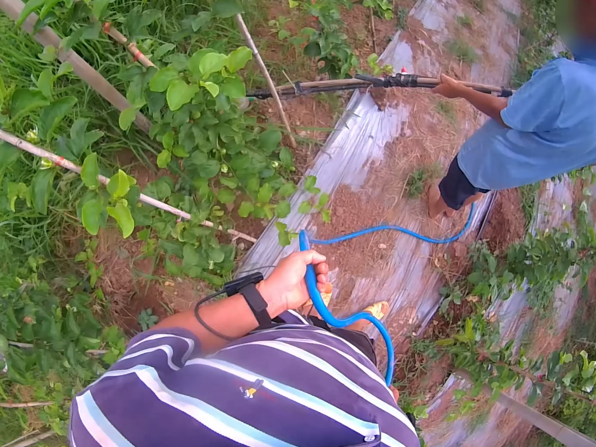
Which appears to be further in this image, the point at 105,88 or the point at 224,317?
the point at 105,88

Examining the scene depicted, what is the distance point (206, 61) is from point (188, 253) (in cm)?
67.0

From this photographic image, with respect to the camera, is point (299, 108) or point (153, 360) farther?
point (299, 108)

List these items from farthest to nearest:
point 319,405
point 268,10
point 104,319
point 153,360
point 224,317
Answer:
point 268,10 → point 104,319 → point 224,317 → point 153,360 → point 319,405

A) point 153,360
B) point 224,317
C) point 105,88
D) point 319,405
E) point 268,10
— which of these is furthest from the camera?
point 268,10

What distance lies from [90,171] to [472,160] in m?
1.114

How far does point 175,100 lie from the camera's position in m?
0.438

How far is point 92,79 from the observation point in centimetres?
56.5

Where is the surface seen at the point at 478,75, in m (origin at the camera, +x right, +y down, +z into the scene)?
(1.473, -1.174, 1.544)

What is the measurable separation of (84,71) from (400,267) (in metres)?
1.623

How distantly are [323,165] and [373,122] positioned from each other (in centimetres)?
41.4

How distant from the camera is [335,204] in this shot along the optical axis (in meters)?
1.308

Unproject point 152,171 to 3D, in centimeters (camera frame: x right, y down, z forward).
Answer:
(-69.2, -24.9, 112.6)

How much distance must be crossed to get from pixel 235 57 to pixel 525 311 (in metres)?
2.254

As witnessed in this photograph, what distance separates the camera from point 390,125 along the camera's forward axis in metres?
1.391

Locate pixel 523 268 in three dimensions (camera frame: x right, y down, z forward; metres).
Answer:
(1.111, 0.221, 0.950)

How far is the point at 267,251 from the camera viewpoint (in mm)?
1197

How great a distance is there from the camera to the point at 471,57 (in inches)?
60.99

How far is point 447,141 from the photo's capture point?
145.8 cm

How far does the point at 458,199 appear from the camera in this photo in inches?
40.23

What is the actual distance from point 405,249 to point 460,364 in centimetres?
71.3

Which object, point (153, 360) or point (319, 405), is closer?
point (319, 405)

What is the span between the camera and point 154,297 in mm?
1164
